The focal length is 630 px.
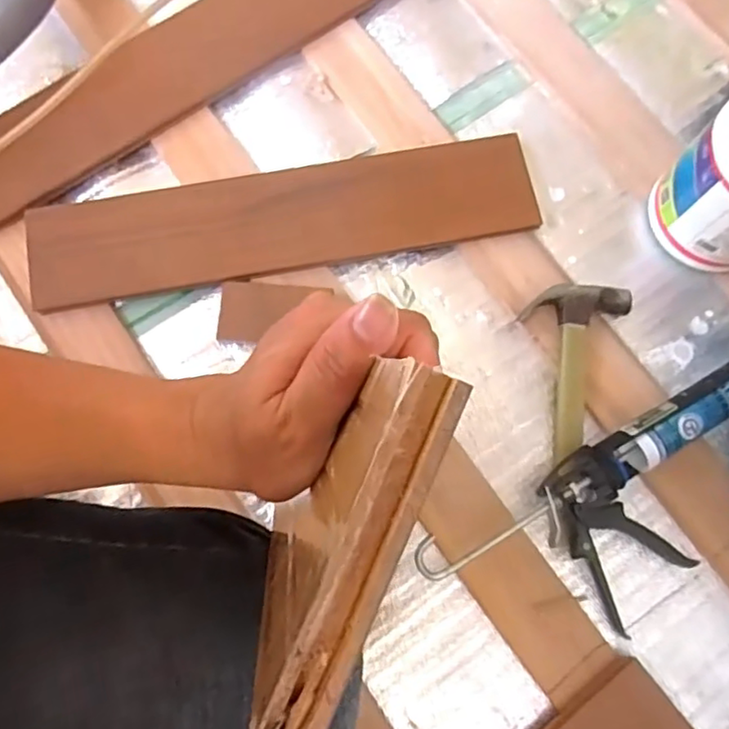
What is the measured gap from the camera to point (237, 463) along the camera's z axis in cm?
27.6

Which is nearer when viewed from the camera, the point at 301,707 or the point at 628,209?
the point at 301,707

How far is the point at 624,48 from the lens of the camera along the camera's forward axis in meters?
0.857

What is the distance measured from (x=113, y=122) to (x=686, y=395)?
787mm

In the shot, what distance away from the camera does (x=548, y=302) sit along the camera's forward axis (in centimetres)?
72.9

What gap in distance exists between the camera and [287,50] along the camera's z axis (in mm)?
848

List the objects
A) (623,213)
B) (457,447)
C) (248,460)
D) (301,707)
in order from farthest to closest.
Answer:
1. (623,213)
2. (457,447)
3. (248,460)
4. (301,707)

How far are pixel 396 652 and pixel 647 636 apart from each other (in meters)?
0.263

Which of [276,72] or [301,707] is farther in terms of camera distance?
[276,72]

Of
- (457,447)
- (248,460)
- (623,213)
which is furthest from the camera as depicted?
(623,213)

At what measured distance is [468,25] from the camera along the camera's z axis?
0.844 metres

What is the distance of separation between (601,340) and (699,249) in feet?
0.495

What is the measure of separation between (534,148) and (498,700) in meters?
0.639

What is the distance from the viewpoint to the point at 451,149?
76.3 centimetres

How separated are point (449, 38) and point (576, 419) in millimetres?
526

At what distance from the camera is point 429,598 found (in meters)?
0.661

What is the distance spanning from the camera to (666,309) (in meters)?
0.754

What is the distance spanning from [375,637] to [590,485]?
274mm

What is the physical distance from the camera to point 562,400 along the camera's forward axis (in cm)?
71.9

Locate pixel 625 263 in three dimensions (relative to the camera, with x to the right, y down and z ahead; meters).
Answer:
(0.319, -0.123, 0.767)

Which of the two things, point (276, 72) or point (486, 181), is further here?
point (276, 72)

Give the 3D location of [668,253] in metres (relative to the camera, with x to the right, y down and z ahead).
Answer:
(0.375, -0.136, 0.774)

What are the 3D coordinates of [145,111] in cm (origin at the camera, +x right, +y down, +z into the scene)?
(-29.5, -34.0, 84.6)
